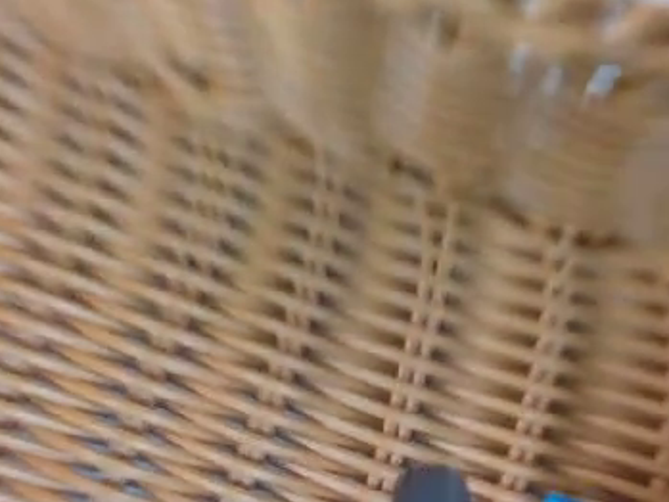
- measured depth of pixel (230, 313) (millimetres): 235
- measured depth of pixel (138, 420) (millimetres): 234
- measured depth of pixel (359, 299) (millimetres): 233
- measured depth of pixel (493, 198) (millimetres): 234
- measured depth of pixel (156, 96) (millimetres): 238
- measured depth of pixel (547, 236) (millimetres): 234
